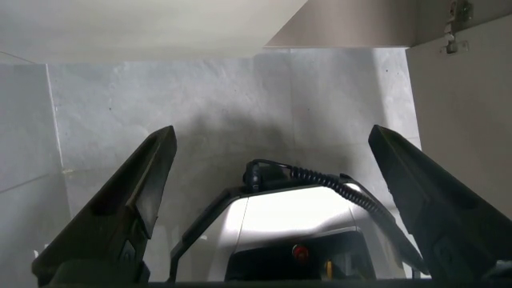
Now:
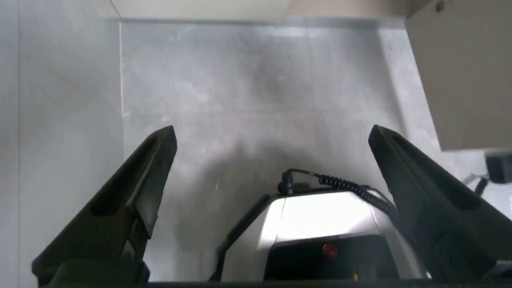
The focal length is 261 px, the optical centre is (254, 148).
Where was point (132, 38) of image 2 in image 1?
[64, 74]
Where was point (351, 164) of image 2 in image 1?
hidden
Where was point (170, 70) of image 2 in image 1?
[119, 113]
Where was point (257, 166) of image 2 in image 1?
hidden
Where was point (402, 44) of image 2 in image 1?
[400, 64]
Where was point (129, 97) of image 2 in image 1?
[69, 149]
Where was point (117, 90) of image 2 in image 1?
[51, 145]
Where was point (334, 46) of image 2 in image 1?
[320, 71]
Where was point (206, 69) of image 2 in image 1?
[164, 108]
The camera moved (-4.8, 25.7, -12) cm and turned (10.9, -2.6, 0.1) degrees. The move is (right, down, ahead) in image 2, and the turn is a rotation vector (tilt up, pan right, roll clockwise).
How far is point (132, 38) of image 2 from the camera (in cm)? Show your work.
Match in image 1: (64, 74)
Lens distortion: small
Corrected for the turn = (64, 74) rotated by (-10.9, 2.6, -0.1) degrees = (87, 127)
Parallax in y = 127 - 38 = 89 px
Pixels from centre = 127 - 148 = -21 px
Depth = (focal length * move down - pixels from centre * move ahead) / parallax = (261 * 25.7 - (-21) * (-12)) / 89 = (6707.7 - 252) / 89 = 6455.7 / 89 = 72.5 cm
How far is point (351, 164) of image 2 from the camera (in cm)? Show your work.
Match in image 1: hidden, so can't triangulate
Depth ~ 82.6 cm
